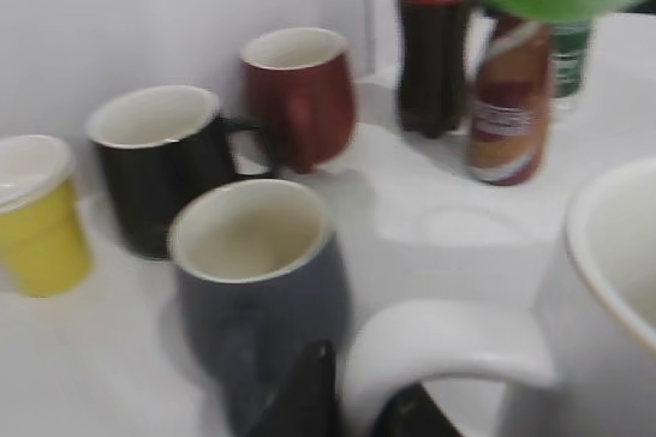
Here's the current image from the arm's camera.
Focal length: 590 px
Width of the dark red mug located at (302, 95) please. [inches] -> Best guess: 3.4 inches.
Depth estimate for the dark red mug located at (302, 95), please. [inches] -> 16.9 inches.
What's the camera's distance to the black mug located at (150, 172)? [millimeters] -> Close to 362 millimeters.
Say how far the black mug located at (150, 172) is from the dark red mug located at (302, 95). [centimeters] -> Just about 12.8 centimeters.
